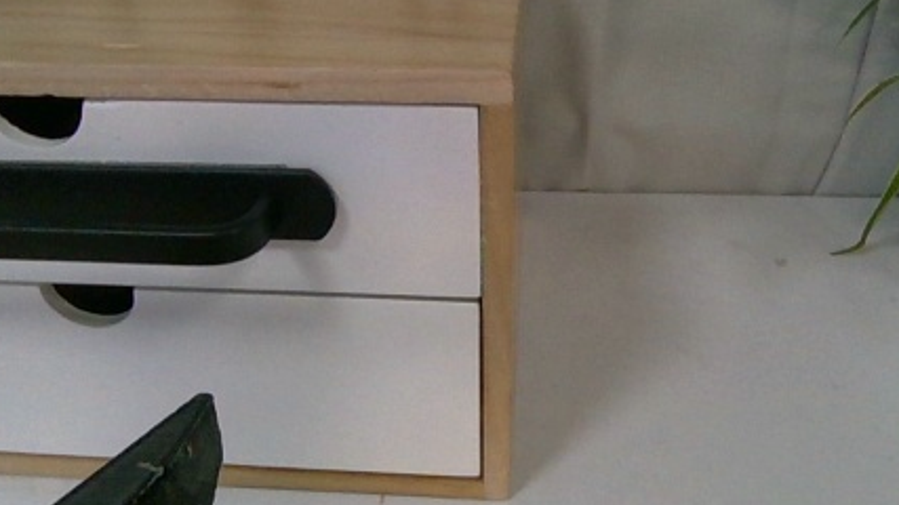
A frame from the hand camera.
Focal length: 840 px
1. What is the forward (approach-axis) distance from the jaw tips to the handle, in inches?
7.2 inches.
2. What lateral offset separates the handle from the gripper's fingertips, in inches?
Left by 5.4 inches.
